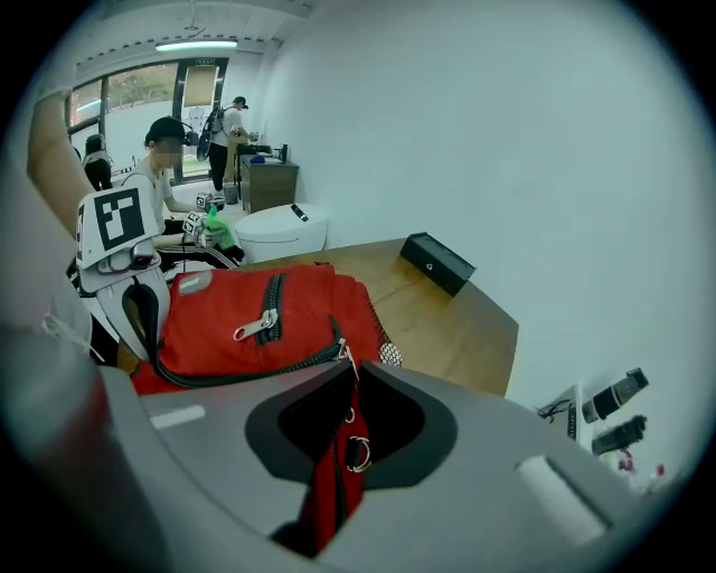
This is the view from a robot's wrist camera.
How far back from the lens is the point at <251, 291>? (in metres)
Looks like 0.165 m.
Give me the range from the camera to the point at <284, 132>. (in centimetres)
148.8 cm, roughly.
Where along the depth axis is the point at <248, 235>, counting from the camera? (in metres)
About 0.905 m from the camera.
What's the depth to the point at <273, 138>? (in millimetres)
That's 1773 mm.
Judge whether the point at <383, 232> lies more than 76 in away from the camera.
nope
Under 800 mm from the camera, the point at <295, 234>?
nope
